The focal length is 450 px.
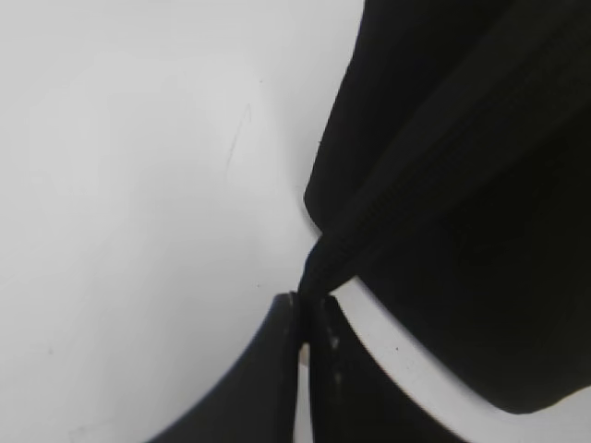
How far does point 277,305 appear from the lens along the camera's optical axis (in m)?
0.110

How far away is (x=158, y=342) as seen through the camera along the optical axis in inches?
10.18

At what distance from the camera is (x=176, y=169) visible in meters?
0.316

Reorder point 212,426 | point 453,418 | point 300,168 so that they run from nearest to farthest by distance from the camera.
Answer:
point 212,426
point 453,418
point 300,168

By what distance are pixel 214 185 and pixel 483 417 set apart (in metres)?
0.207

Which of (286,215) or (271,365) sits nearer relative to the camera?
(271,365)

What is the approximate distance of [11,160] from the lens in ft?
1.075

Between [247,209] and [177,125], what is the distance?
0.091 meters

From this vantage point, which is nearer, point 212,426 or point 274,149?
point 212,426

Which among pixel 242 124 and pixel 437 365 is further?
pixel 242 124

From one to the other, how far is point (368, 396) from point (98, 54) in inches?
15.19

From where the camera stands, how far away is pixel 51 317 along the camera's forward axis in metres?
0.272

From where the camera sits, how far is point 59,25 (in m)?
0.398

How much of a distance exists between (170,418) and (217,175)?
0.495ft

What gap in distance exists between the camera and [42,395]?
25.2cm

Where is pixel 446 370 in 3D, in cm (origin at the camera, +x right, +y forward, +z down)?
(7.9, 24.4, 8.6)

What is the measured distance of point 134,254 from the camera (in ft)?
0.940

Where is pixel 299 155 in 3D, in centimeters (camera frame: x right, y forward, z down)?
(0.1, 31.5, -3.7)

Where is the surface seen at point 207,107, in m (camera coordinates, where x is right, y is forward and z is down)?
(-0.068, 0.341, -0.076)

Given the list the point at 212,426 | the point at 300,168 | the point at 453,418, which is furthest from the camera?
the point at 300,168

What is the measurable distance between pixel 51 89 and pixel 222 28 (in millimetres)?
144

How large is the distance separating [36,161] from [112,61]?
0.104 metres

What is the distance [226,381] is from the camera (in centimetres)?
7.8
